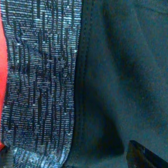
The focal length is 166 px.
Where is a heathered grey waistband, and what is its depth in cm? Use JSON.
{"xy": [43, 76], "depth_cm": 9.6}
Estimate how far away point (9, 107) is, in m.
0.094
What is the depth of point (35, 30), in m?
0.091
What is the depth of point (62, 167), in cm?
10.3
